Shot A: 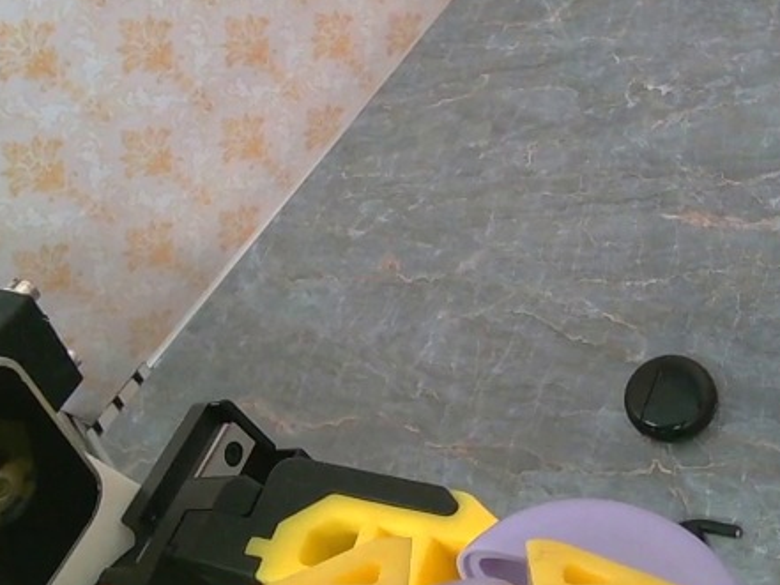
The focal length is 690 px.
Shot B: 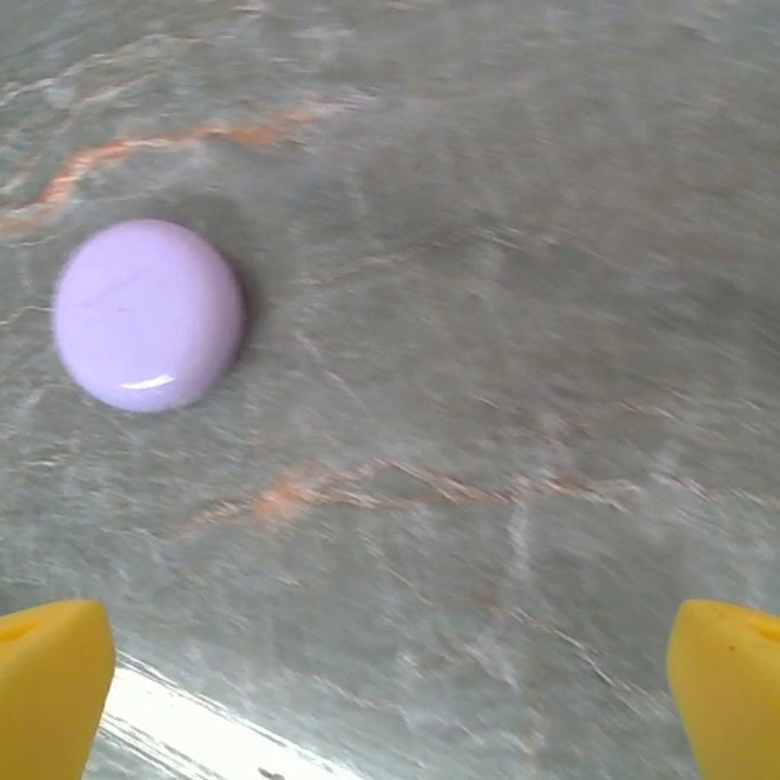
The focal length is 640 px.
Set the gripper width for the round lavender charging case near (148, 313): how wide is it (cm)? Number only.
4.9
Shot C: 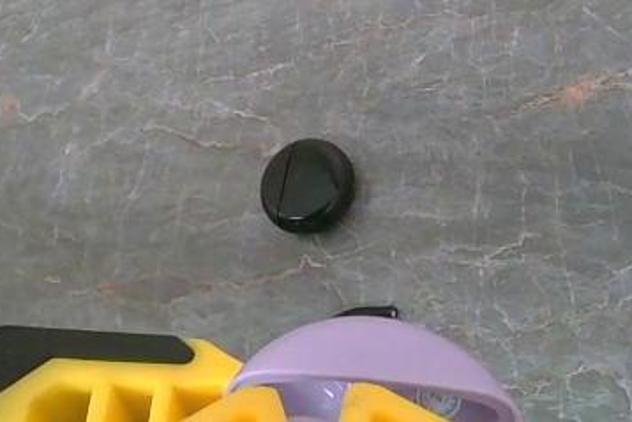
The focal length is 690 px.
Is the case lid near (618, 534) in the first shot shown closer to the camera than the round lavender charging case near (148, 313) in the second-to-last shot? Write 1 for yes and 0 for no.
1
